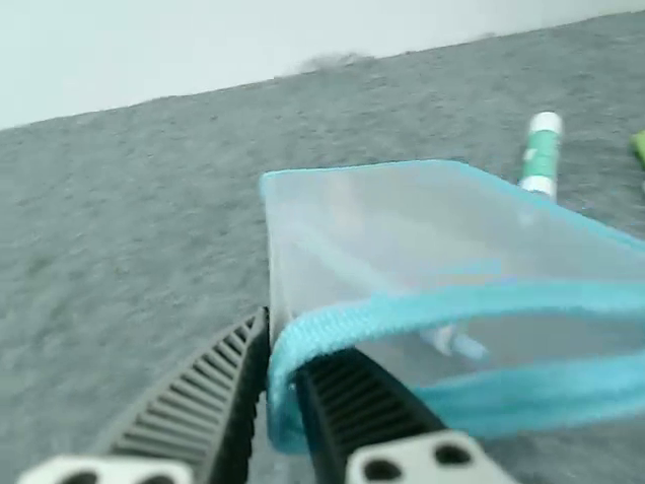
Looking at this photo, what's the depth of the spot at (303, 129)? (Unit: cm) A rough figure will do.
~37 cm

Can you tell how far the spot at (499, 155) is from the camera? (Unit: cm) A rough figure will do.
~31 cm

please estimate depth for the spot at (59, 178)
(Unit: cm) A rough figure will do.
~36 cm

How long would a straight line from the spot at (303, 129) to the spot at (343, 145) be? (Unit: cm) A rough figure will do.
~4 cm

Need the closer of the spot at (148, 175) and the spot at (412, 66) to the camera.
the spot at (148, 175)

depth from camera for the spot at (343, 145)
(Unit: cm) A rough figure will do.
~34 cm

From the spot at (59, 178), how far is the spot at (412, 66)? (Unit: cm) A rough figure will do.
~31 cm

